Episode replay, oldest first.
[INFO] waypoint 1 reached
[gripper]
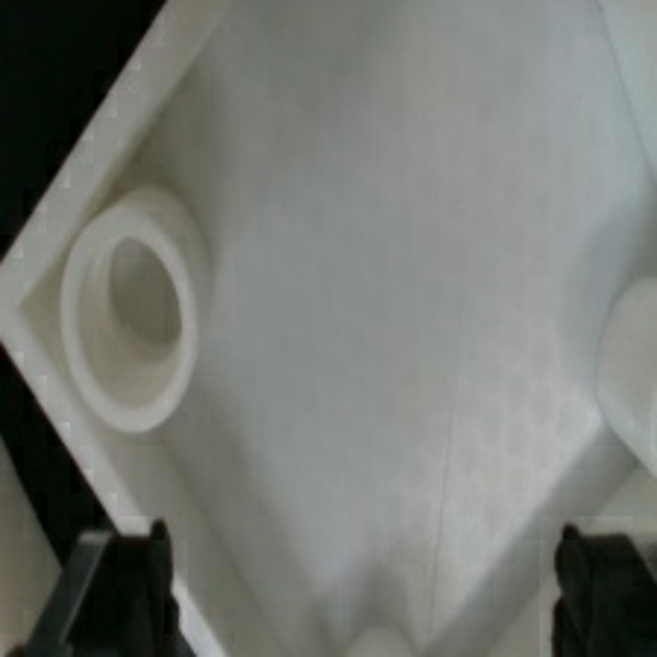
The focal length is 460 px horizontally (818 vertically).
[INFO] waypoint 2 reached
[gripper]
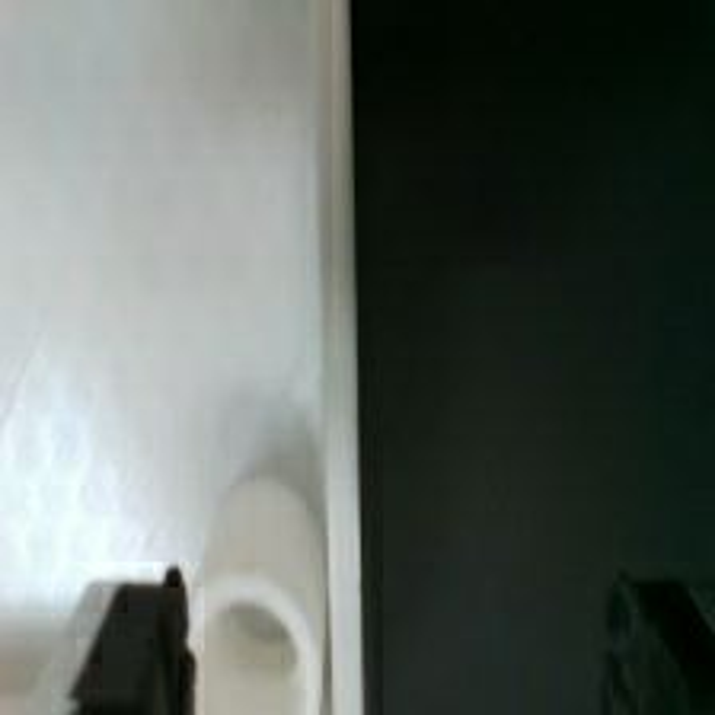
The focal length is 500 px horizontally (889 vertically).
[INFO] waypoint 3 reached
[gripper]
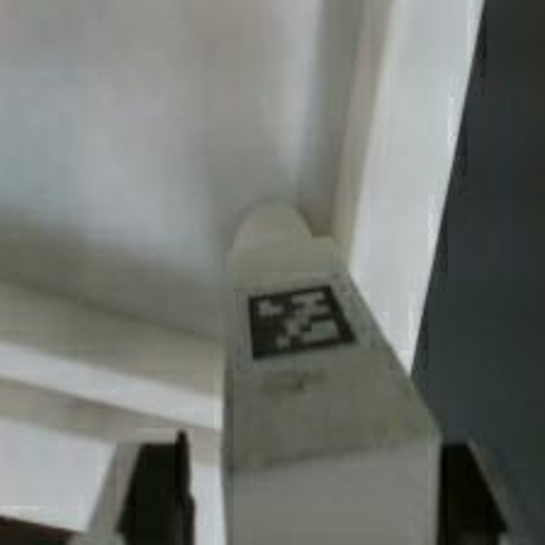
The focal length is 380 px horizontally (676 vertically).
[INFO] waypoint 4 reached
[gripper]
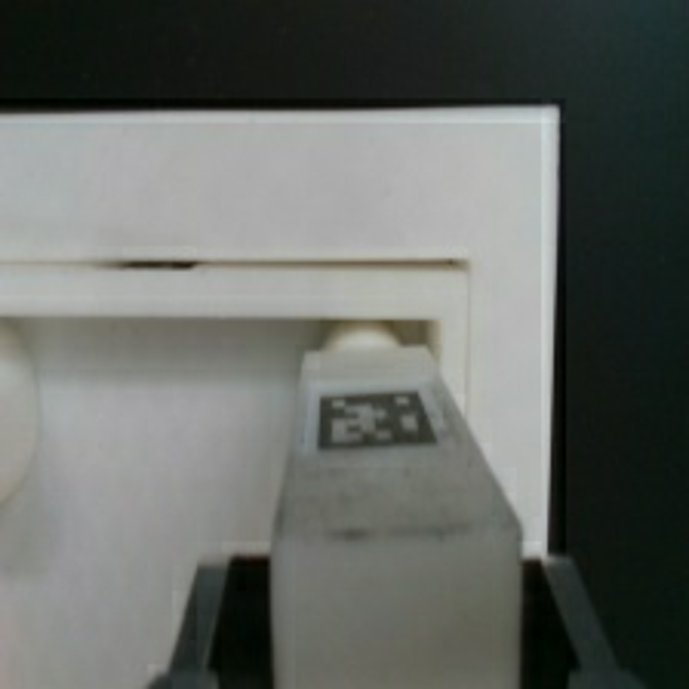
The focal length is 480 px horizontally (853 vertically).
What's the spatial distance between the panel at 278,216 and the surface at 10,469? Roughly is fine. Roughly 9 cm
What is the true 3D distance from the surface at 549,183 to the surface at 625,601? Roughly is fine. Roughly 8 cm
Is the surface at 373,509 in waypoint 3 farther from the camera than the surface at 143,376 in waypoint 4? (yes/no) No
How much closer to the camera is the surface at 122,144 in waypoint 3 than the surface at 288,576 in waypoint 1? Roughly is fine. 3 cm
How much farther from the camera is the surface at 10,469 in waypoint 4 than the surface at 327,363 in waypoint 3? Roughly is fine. 7 cm
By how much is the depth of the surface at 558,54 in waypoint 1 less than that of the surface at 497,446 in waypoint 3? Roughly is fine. 4 cm
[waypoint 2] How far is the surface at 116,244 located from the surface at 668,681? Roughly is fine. Roughly 12 cm
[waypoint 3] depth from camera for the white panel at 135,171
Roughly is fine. Roughly 13 cm
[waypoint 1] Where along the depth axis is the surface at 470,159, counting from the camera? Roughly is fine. Roughly 14 cm
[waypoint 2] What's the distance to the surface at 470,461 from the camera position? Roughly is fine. Roughly 14 cm
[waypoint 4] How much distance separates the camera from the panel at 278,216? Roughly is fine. Roughly 11 cm
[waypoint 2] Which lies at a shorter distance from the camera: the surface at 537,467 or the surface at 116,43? The surface at 116,43
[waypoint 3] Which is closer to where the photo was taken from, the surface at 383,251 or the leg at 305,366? The leg at 305,366
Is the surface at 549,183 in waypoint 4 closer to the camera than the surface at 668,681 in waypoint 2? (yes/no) No
